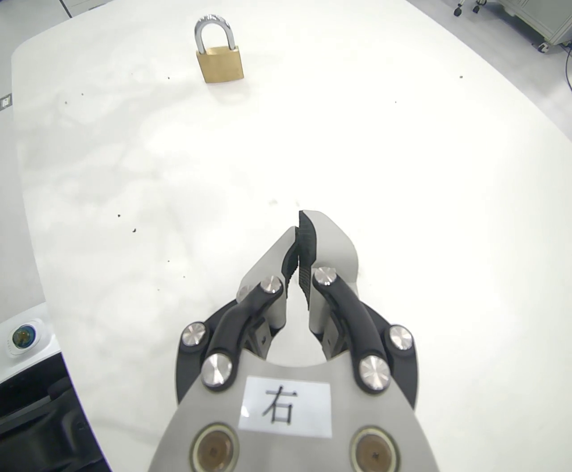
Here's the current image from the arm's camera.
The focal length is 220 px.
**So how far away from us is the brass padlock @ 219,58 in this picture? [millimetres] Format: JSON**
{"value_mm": 217}

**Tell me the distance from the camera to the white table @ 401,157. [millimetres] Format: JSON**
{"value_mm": 214}

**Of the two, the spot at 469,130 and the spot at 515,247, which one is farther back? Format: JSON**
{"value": "spot at 469,130"}

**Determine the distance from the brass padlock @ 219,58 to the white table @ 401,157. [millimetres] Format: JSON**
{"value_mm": 218}

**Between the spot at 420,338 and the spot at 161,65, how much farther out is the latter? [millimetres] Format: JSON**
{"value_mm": 93}

